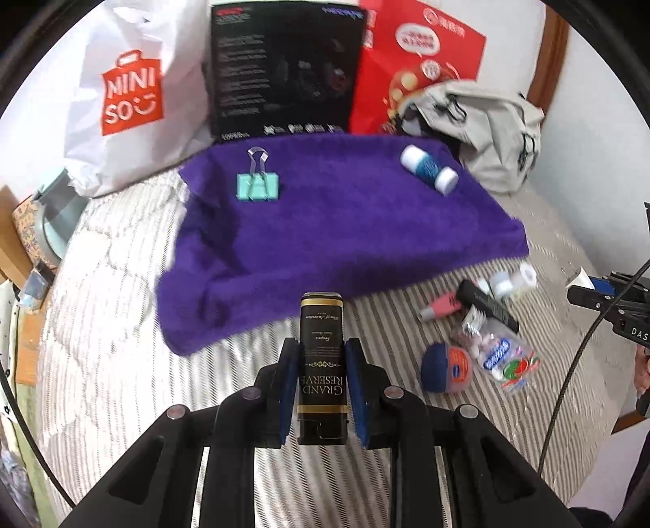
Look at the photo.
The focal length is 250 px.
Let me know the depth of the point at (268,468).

Roughly 4.7 inches.

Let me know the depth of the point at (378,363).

Roughly 6.5 inches.

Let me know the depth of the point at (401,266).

Roughly 7.1 inches.

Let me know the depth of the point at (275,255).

Roughly 8.1 inches.

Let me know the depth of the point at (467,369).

Roughly 5.8 inches.

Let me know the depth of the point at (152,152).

Roughly 9.4 inches.

